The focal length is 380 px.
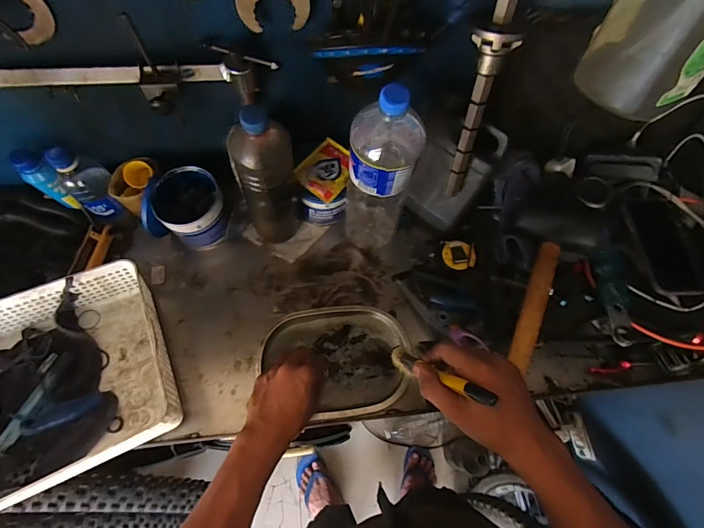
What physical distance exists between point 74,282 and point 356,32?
0.492 m

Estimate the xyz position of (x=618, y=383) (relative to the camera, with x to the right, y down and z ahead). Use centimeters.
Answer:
(39.0, 17.5, 56.2)

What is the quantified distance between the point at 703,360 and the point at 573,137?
1.300ft

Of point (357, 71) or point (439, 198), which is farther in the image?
point (439, 198)

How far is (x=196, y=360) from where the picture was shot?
59.0 centimetres

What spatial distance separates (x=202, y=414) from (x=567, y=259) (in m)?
0.591

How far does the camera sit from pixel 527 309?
53.3 cm

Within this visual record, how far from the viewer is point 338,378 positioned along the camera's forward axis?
561mm

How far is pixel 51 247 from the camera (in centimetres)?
61.5

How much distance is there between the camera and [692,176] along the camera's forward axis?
2.038 ft

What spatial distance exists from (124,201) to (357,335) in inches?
16.17

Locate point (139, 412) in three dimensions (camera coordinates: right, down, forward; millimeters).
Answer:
(-294, 206, 533)

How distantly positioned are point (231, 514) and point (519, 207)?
542mm

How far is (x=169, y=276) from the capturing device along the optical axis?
626 millimetres

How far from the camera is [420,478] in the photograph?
4.020 feet

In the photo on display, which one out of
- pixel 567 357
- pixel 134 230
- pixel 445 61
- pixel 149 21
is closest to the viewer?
pixel 149 21

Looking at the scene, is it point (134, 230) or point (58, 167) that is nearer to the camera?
point (58, 167)

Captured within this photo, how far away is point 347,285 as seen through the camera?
0.628 m

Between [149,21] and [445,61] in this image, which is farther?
[445,61]

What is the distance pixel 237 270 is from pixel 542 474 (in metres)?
0.502

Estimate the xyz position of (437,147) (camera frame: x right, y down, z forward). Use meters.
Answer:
(0.128, -0.174, 0.572)

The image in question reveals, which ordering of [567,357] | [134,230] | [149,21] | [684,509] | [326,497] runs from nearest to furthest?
1. [149,21]
2. [567,357]
3. [134,230]
4. [684,509]
5. [326,497]

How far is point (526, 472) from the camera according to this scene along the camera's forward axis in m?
0.359
